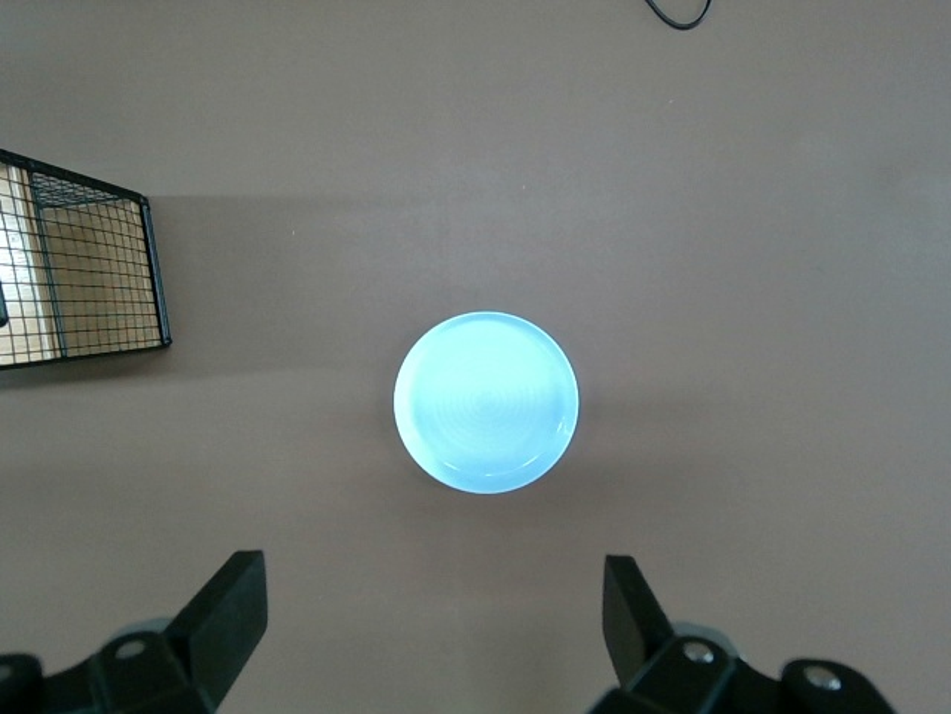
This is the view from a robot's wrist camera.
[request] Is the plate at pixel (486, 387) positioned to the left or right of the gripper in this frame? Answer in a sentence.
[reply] Measured against the claw, the plate at pixel (486, 387) lies right.
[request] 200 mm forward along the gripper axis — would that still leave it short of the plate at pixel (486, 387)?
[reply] yep
